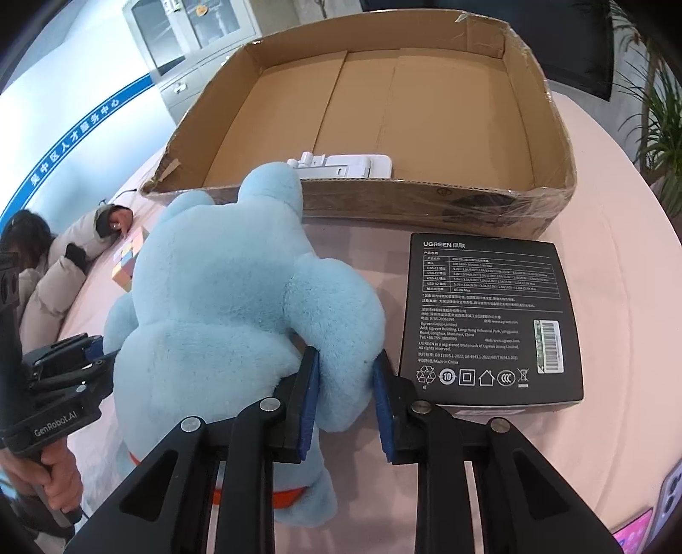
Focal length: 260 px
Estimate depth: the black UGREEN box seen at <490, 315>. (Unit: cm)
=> approx. 12.1 cm
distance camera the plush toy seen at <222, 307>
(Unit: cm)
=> approx. 10.9 cm
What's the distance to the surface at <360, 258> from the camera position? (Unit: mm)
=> approx. 217 mm
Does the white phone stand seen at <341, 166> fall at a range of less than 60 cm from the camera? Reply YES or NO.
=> YES
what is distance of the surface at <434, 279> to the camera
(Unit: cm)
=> approx. 14.0 cm
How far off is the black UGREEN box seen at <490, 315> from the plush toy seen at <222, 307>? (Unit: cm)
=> approx. 13.1 cm
